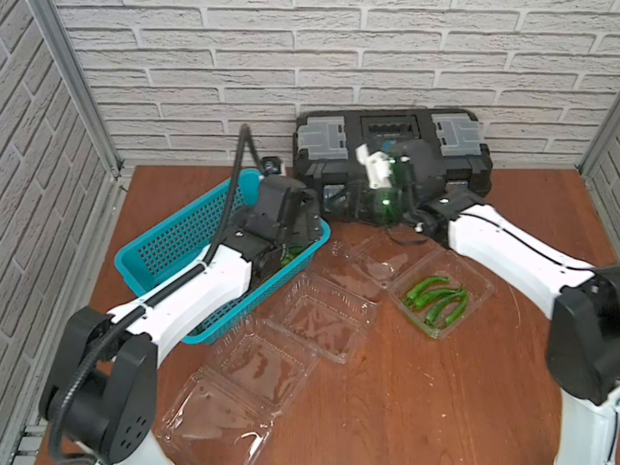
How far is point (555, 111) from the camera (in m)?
1.153
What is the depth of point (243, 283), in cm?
61.8
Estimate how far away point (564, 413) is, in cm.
61.7
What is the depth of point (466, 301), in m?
0.982
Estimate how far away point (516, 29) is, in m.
1.001
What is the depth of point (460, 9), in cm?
96.4
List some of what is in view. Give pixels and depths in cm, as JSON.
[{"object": "clear clamshell container with peppers", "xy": [231, 402], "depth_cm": 83.4}]
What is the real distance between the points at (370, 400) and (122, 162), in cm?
85.1
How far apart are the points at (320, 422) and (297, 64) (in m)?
0.714
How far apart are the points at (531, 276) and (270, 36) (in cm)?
71.6
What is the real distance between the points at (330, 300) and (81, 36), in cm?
73.2
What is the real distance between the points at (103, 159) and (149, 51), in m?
0.329
